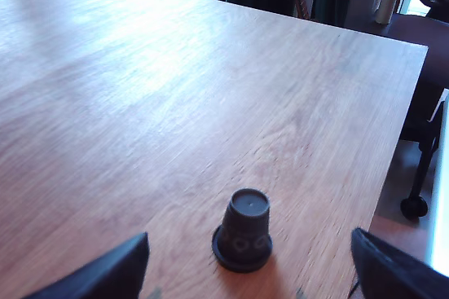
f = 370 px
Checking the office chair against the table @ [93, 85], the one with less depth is the table.
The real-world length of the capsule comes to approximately 0.048 m.
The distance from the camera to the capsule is 0.199 m.
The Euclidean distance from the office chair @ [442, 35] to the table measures 1.061 m.
